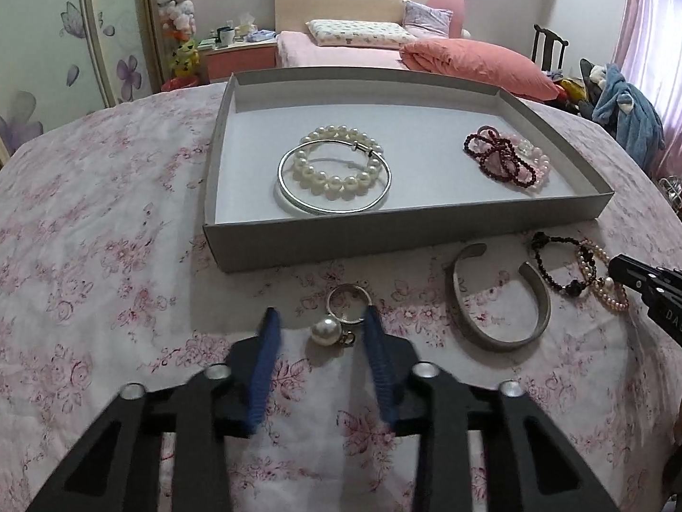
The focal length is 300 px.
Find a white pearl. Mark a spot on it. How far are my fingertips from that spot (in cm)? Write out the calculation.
Where the fingertips would meet: at (321, 318), depth ≈ 13.1 cm
White pearl: at (326, 331), depth ≈ 11.9 cm
Ahead = object depth − fingertip depth = 11.9 − 13.1 = -1.2 cm
Right of the fingertips ≈ 0.2 cm
Down from the fingertips ≈ 0.2 cm
Distance = √(ahead² + right² + down²) = √((-1.2)² + 0.2² + 0.2²) = 1.2 cm
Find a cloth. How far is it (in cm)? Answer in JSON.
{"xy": [83, 281], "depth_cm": 13.3}
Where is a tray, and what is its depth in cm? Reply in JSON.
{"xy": [422, 118], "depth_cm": 26.3}
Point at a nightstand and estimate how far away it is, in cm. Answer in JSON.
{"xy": [241, 55], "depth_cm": 152.5}
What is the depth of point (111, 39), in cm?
93.2
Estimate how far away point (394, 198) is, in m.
0.184
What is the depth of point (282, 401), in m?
0.107
